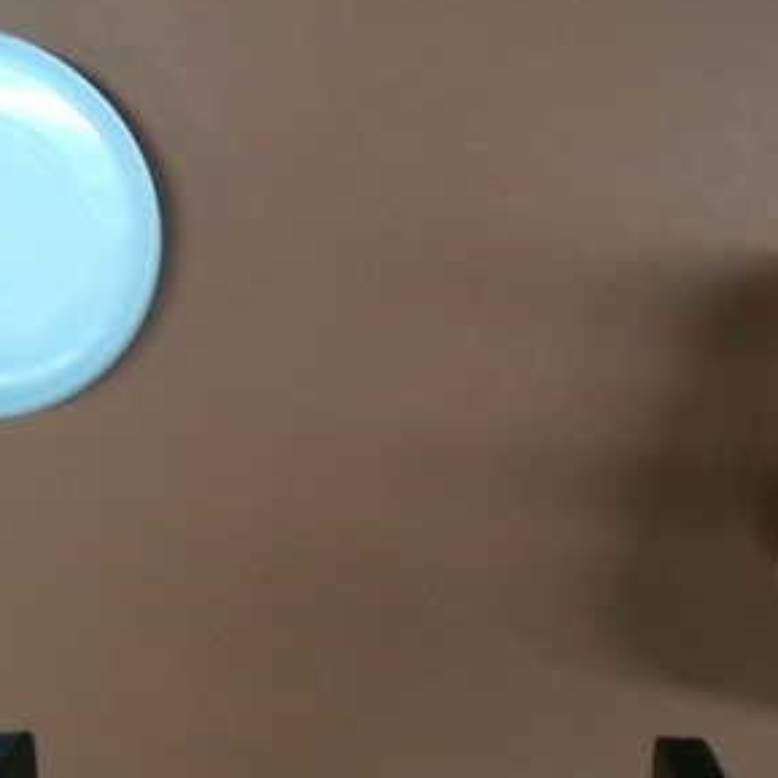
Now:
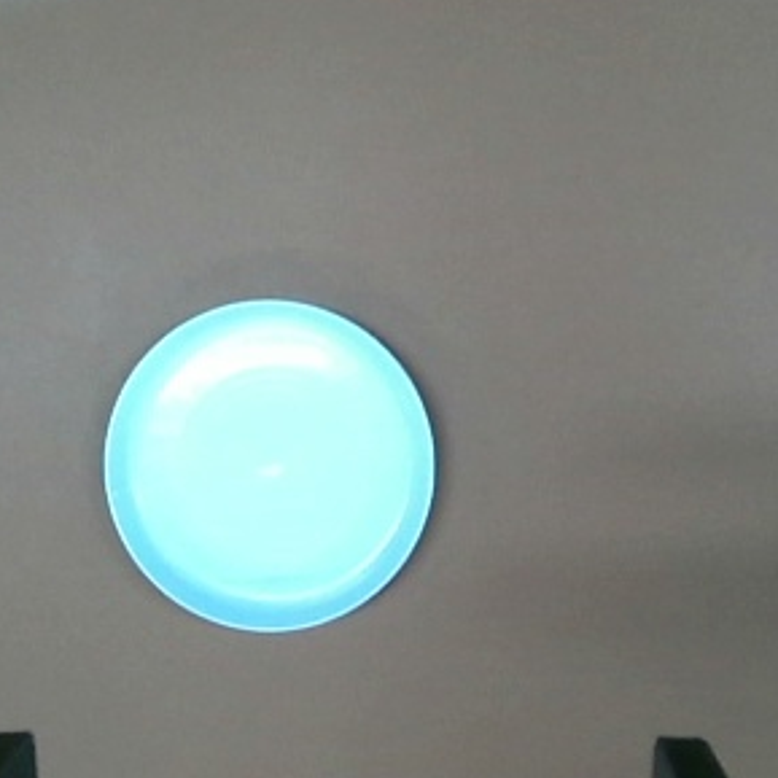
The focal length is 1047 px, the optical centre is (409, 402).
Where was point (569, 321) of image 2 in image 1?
[339, 127]
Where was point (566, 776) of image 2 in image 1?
[254, 609]
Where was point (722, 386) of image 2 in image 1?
[492, 232]
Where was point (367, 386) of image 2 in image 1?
[94, 156]
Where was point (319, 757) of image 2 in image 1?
out of view
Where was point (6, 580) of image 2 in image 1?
out of view
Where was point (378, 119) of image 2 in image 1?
out of view
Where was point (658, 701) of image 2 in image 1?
[362, 548]
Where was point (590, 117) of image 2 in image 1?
out of view
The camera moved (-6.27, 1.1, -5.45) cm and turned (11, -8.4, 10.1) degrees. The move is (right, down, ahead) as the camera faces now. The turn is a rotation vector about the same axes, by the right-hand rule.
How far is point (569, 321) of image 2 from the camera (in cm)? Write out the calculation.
Match in image 1: (339, 127)
Lens distortion: small
Corrected for the turn = (339, 127) rotated by (-11, 8.4, -10.1) degrees = (464, 336)
Parallax in x = 464 − 569 = -105 px
Pixels from centre = 464 − 409 = 55 px
Depth = (focal length × move right − pixels from centre × move ahead) ÷ parallax = (1047 × (-6.27) − 55 × (-5.45)) ÷ (-105) = (-6564.69 − (-299.75)) ÷ (-105) = -6264.94 ÷ (-105) = 59.7 cm
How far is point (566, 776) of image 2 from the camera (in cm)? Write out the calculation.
Match in image 1: (254, 609)
Lens distortion: small
Corrected for the turn = (254, 609) rotated by (-11, 8.4, -10.1) degrees = (463, 837)
Parallax in x = 463 − 566 = -103 px
Pixels from centre = 463 − 409 = 54 px
Depth = (focal length × move right − pixels from centre × move ahead) ÷ parallax = (1047 × (-6.27) − 54 × (-5.45)) ÷ (-103) = (-6564.69 − (-294.3)) ÷ (-103) = -6270.39 ÷ (-103) = 60.9 cm
